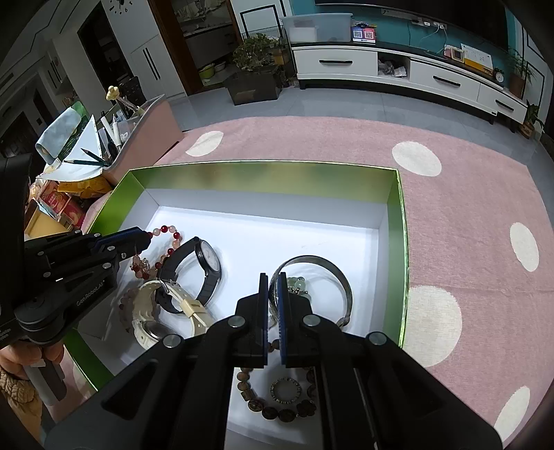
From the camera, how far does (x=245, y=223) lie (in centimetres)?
21.3

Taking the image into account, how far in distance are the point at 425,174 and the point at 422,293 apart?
146 millimetres

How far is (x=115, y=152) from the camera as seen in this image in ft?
0.914

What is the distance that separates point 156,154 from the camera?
0.337 metres

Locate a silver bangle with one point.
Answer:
(332,270)

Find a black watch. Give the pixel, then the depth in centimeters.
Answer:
(208,263), 16.5 centimeters

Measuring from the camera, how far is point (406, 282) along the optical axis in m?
0.082

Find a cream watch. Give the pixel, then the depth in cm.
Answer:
[156, 325], 14.6 cm

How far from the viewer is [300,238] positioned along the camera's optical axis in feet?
0.624

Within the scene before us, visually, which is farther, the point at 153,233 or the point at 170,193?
the point at 170,193

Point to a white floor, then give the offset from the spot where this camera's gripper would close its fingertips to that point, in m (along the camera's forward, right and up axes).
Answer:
(277,222), offset (0.075, 0.002, 0.039)

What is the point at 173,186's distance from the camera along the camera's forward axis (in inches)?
8.25

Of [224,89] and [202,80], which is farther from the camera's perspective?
[202,80]

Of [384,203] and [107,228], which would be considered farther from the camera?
[107,228]

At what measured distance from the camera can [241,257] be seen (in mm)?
193

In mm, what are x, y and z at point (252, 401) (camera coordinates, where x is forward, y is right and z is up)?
(114, -16, -128)

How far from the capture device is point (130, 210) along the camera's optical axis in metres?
0.217

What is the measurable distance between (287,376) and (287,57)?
6.120ft

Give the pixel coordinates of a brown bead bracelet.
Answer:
[277, 412]

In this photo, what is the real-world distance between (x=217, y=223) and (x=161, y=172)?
0.083 m

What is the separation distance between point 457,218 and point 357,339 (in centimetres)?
19.1

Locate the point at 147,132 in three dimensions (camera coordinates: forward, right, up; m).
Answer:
(0.302, -0.223, 0.163)
